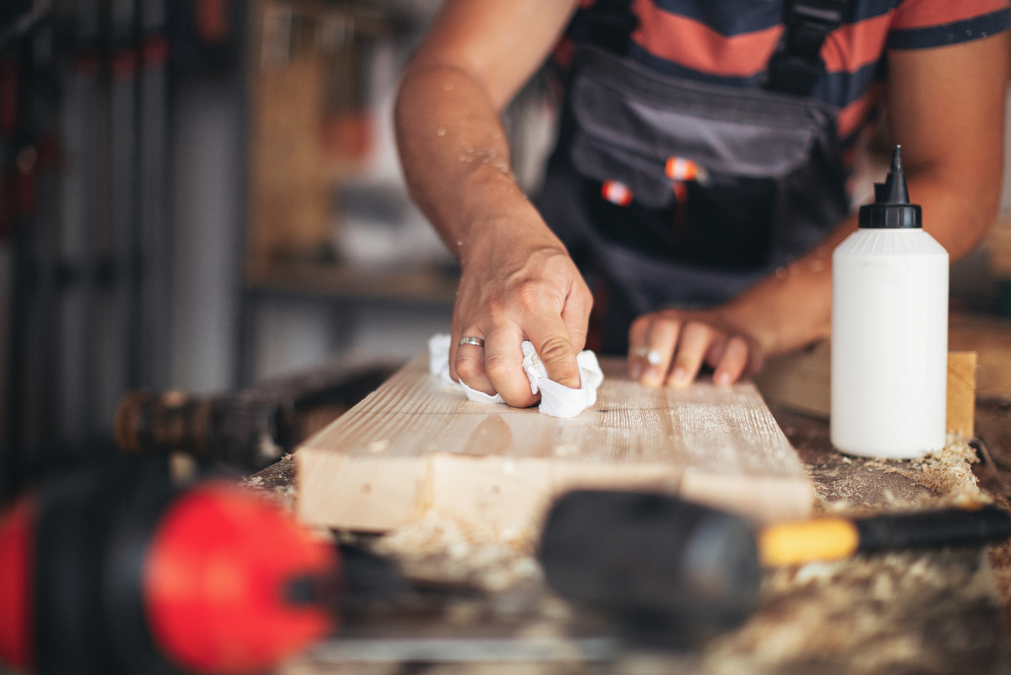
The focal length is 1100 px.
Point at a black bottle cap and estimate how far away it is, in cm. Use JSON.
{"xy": [892, 201], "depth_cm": 69.1}
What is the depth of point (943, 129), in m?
0.904
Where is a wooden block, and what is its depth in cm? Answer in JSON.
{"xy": [542, 455], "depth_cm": 60.7}
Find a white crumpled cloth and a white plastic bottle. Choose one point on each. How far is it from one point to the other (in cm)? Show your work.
White crumpled cloth: pixel (536, 376), depth ≈ 73.0 cm
White plastic bottle: pixel (889, 330), depth ≈ 70.0 cm
Gap in the image plane ≈ 22.7 cm
Depth gap = 73.0 − 70.0 = 3.0 cm
Straight-line distance = √(gap in the image plane² + depth gap²) = √(22.7² + 3.0²) = 22.9 cm
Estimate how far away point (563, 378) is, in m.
0.719
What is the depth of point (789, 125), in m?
1.032
